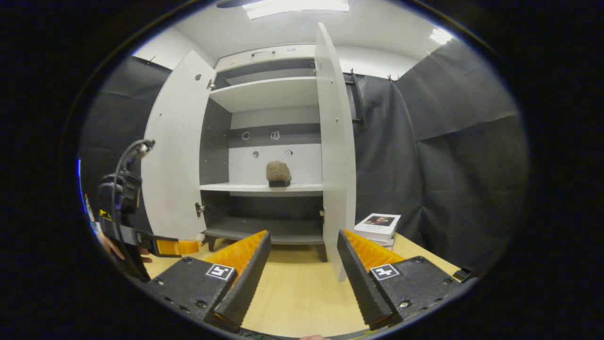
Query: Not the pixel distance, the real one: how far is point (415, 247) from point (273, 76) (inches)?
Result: Around 44.6 inches.
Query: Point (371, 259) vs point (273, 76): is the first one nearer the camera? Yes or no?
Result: Yes.
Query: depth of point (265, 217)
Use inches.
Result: Around 26.5 inches.
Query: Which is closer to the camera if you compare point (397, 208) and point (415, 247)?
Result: Point (415, 247).
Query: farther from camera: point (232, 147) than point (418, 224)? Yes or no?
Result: No.
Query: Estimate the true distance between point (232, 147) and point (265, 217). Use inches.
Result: Around 18.0 inches.
